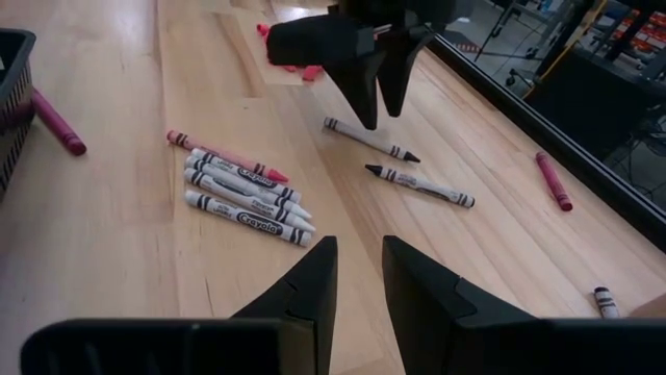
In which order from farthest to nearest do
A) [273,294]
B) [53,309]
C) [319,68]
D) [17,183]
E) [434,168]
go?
[319,68]
[434,168]
[17,183]
[53,309]
[273,294]

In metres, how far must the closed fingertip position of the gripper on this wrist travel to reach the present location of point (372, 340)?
0.087

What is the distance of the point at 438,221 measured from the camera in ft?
0.825

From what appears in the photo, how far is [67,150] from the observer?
0.213 m

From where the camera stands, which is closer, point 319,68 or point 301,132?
point 301,132

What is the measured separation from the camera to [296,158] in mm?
263

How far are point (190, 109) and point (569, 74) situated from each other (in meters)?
2.424

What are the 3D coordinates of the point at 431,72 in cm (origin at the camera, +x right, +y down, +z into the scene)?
(13.9, -16.2, 46.5)

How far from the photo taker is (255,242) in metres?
0.198

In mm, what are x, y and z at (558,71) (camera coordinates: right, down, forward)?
(1412, -733, 2072)

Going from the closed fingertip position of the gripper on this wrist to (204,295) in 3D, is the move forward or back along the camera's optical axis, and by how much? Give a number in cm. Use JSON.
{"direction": "forward", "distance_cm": 5.9}

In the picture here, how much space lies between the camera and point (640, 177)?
2189 millimetres

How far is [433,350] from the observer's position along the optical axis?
2.75 inches

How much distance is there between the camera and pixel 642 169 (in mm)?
2273

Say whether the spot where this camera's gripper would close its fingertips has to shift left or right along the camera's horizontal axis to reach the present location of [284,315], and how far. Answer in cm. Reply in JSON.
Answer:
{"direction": "left", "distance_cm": 1.9}

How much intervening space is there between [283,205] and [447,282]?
0.156m

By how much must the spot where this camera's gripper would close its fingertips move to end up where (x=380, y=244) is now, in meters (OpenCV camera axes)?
(0.022, 0.018, 0.112)

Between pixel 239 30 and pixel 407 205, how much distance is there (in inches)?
12.31

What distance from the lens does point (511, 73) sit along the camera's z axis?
305.5 centimetres

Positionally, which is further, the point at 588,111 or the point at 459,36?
the point at 459,36

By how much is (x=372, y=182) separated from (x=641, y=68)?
263.1 cm

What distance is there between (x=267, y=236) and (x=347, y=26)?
0.513ft

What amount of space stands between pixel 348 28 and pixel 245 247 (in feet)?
0.540

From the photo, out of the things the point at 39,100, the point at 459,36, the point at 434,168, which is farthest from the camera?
the point at 459,36

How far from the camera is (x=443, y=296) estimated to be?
6.6cm

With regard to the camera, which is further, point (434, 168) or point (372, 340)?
point (434, 168)

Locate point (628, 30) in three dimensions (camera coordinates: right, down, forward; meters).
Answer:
(2.028, -1.083, 2.279)
